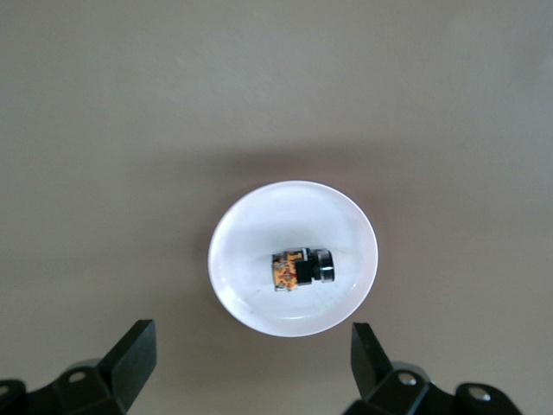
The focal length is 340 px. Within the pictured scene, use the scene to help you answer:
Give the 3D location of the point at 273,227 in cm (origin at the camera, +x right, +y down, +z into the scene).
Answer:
(-0.6, 2.1, 37.1)

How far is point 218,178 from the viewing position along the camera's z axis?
35.6cm

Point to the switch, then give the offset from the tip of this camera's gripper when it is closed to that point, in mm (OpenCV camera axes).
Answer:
(301, 269), offset (36, 4, 191)

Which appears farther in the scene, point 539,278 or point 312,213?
point 539,278

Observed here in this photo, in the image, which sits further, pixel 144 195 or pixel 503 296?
pixel 503 296

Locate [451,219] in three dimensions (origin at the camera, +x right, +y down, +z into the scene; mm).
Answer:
(198, 12, 382)

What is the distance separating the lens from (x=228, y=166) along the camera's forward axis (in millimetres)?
353

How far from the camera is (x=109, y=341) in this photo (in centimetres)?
39.8

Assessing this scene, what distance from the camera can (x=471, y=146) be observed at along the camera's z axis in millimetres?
361

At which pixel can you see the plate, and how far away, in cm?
(260, 225), 37.0 cm

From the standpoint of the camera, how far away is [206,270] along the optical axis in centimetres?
38.2

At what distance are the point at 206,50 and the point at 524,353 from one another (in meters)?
0.531

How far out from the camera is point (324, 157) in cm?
35.6

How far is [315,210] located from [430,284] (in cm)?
17.2

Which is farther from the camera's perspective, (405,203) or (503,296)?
(503,296)

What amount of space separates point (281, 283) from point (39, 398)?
0.885 feet

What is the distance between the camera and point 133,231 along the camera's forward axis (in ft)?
1.199

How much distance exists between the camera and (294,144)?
0.351 m

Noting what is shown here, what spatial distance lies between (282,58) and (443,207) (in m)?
0.241
